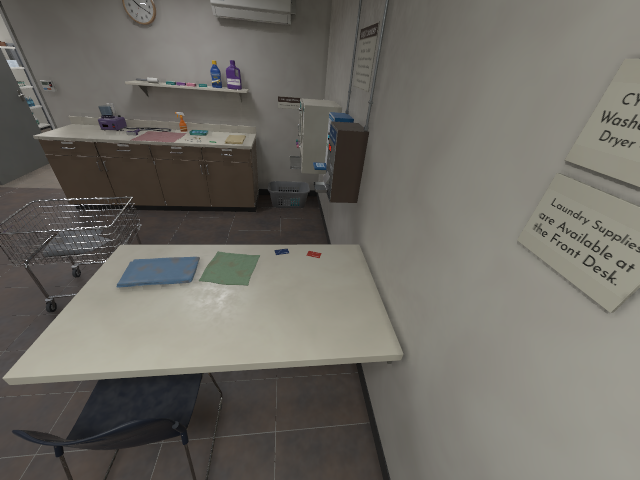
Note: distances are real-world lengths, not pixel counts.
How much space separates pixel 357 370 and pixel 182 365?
4.015 ft

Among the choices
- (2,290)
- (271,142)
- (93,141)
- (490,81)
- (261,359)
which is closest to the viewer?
(490,81)

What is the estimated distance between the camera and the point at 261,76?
3.199 metres

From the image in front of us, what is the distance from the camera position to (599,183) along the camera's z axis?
435 millimetres

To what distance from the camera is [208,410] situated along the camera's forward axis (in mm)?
1562

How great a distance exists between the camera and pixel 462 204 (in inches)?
30.26

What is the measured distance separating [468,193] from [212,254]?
1.366 m

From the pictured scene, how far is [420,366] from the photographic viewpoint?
1.004m

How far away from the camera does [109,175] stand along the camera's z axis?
10.040ft

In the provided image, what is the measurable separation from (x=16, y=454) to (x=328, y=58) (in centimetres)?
403.0

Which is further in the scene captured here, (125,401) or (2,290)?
(2,290)

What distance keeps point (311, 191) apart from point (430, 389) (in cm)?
346.5

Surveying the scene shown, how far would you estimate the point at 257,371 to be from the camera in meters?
1.779

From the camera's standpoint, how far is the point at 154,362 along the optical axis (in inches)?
39.69

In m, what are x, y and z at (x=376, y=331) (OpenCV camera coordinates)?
(0.259, 0.419, 1.205)

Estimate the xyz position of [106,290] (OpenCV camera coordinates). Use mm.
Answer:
(-1041, 246, 1283)

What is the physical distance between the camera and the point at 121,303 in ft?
4.022

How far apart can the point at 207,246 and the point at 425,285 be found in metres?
1.282

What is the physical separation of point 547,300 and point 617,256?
149 millimetres

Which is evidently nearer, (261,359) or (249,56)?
(261,359)

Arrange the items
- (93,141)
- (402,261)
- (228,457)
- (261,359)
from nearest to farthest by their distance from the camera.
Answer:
1. (261,359)
2. (402,261)
3. (228,457)
4. (93,141)

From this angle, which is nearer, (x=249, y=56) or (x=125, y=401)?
(x=125, y=401)

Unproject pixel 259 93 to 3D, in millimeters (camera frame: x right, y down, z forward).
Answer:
(-757, -1834, 3296)
